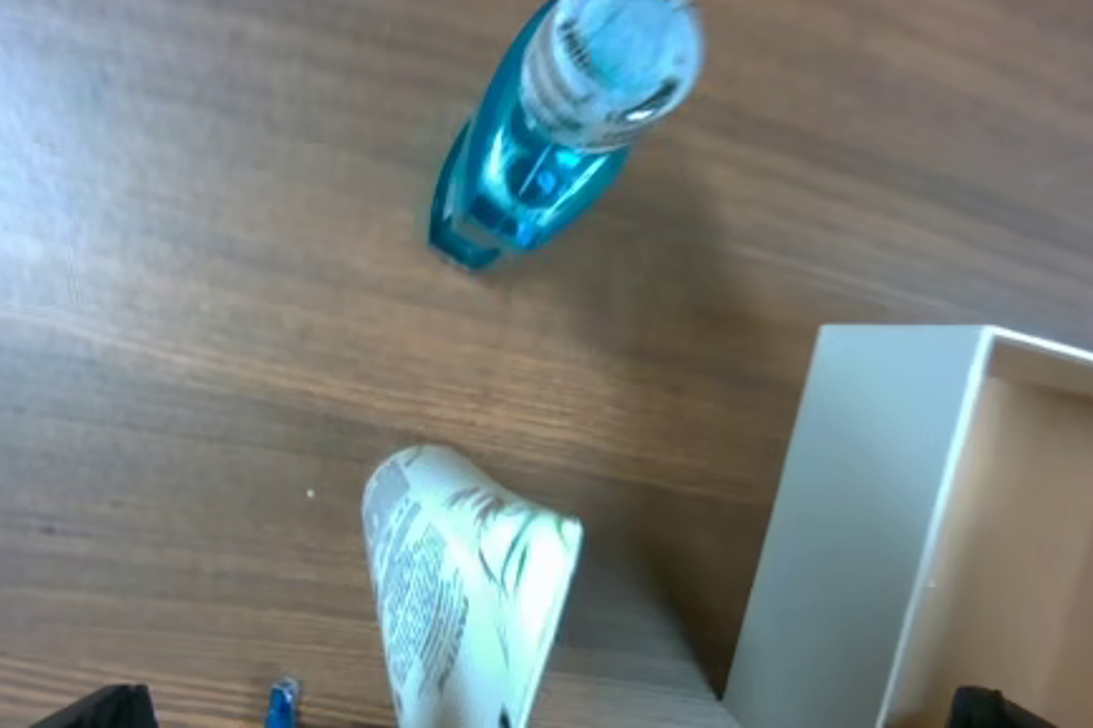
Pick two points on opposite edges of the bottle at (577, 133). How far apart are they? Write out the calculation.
Real size ≈ 3.8 cm
Edges: (499, 67), (620, 170)
Size in the image = √((620 − 499)² + (170 − 67)²) = 159 px
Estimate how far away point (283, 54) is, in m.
0.308
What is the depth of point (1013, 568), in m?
0.411
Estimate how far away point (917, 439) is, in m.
0.292
